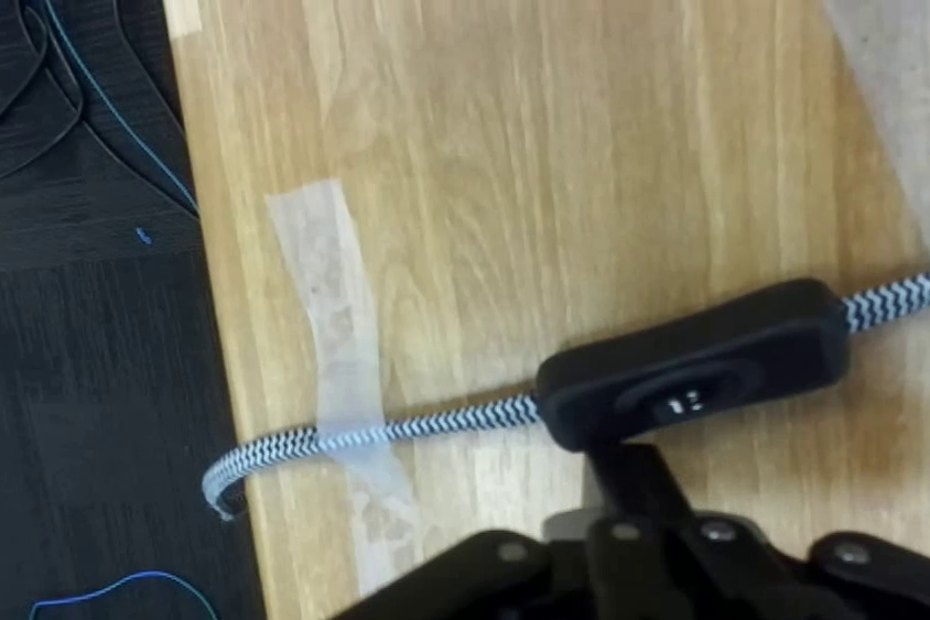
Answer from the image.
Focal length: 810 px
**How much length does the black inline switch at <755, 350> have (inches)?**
2.2

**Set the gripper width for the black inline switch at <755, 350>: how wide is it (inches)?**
0.7

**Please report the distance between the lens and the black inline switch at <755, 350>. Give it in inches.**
5.5

